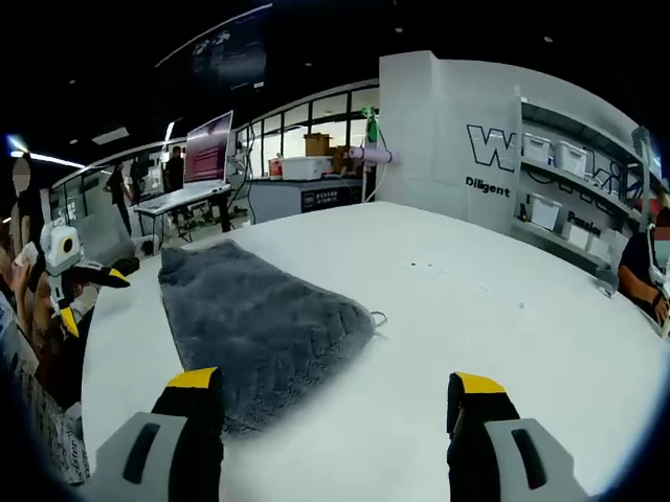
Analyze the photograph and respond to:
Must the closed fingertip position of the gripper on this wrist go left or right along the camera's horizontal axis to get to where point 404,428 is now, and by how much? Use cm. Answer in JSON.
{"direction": "right", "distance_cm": 4.7}

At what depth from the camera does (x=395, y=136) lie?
2.18 m

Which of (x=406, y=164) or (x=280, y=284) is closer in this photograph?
(x=280, y=284)

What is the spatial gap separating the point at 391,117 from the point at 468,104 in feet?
3.17

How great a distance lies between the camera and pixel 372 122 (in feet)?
6.46

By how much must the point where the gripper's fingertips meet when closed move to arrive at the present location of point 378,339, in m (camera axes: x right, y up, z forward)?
(0.039, -0.027, 0.120)

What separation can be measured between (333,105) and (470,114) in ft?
8.69

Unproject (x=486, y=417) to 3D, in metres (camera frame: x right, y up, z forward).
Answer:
(0.055, -0.054, 0.053)

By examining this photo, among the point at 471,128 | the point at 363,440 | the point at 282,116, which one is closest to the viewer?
the point at 363,440

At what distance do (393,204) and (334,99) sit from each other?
3.62 m

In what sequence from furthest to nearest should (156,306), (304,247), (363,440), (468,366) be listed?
1. (304,247)
2. (156,306)
3. (468,366)
4. (363,440)

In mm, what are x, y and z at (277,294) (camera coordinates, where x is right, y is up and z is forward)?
(-69, -29, 257)

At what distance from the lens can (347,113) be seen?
10.438 feet

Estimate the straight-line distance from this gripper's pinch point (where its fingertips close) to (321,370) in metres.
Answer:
0.05

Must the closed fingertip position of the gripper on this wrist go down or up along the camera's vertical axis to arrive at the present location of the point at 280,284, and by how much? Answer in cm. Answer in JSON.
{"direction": "up", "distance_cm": 3.6}

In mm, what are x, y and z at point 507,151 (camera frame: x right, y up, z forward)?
(1792, 1247, 1529)

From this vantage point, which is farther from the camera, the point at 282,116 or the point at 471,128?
the point at 282,116

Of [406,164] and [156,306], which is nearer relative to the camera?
[156,306]

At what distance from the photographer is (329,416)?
0.16 metres

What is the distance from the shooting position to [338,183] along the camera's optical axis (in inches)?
90.49

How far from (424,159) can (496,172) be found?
0.84m

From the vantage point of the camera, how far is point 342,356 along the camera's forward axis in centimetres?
18.7

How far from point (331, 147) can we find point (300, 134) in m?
2.20

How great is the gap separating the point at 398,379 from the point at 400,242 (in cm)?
40.7

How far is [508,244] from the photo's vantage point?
0.61 metres

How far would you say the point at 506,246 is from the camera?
59.1cm

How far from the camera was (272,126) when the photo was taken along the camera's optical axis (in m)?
4.59
